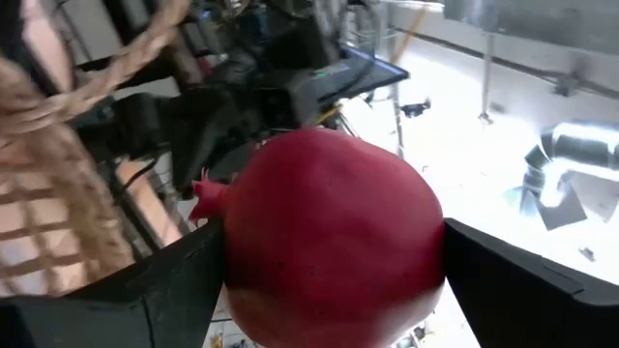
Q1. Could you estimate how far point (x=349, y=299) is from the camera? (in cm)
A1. 8.3 cm

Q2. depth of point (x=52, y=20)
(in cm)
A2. 48.6 cm

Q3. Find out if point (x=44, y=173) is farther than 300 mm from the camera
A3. No

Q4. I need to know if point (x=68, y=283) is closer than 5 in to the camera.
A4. No

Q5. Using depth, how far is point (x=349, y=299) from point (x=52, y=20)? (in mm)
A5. 639 mm

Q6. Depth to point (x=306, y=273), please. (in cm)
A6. 8.3 cm

